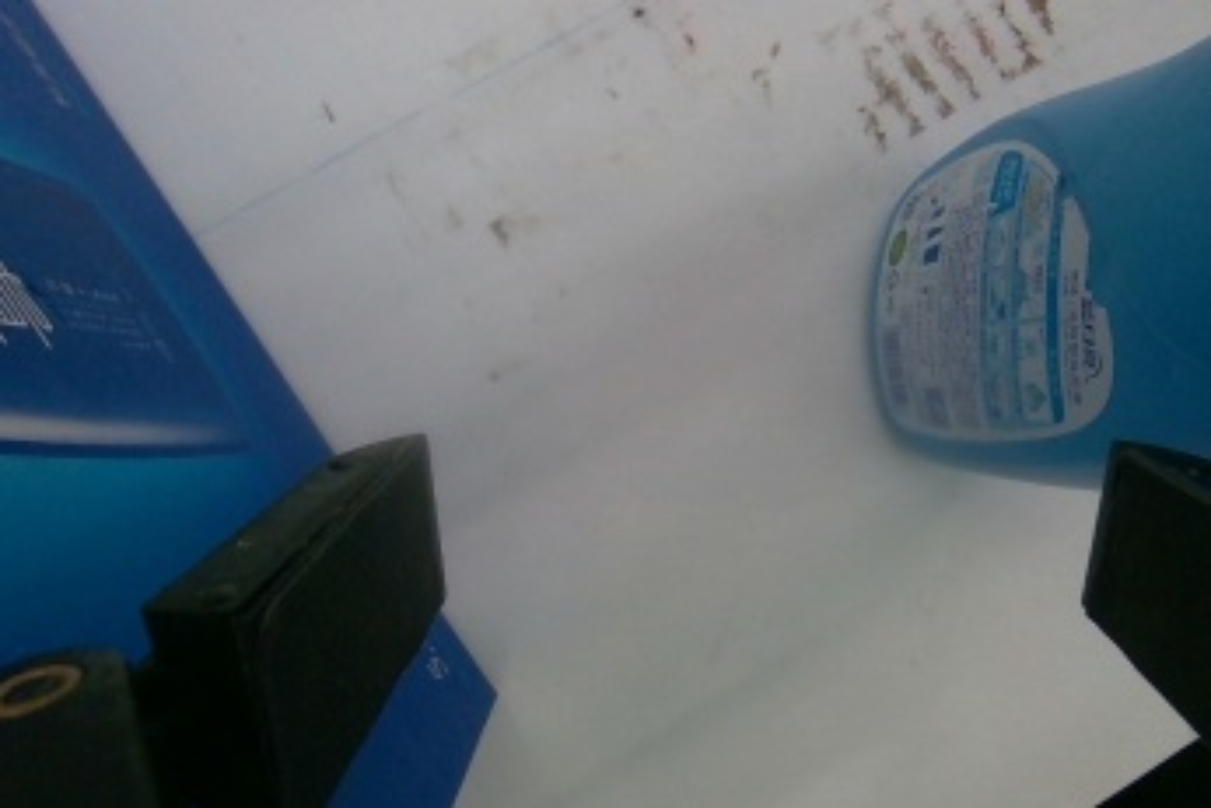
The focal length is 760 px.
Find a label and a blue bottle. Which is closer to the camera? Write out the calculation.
Label: pixel (988, 323), depth ~ 15.9 cm
Blue bottle: pixel (1153, 278), depth ~ 11.2 cm
Compare the depths: 11.2 < 15.9
Answer: blue bottle
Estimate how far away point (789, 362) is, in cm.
23.4
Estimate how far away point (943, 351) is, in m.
0.181
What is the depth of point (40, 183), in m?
0.152
